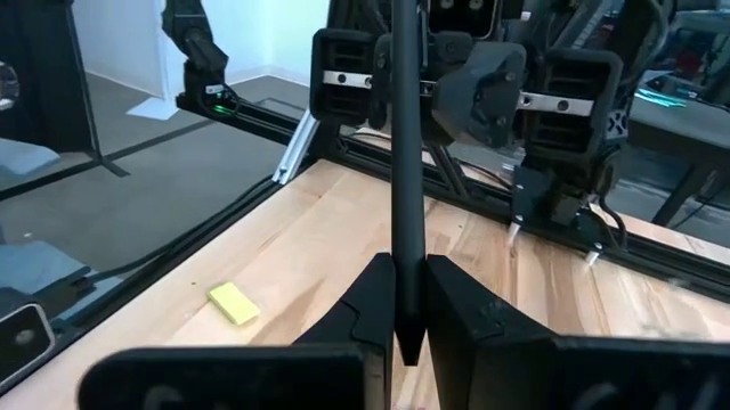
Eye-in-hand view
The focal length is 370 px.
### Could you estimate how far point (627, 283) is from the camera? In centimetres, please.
47.1 centimetres or so.

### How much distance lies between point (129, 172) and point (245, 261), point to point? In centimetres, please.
I'd say 183.7 centimetres.

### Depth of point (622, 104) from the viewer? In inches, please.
15.9 inches.

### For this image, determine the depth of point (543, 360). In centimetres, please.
Roughly 4.0 centimetres from the viewpoint.

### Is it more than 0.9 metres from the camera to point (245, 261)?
No.

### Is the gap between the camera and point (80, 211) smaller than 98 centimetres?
No.

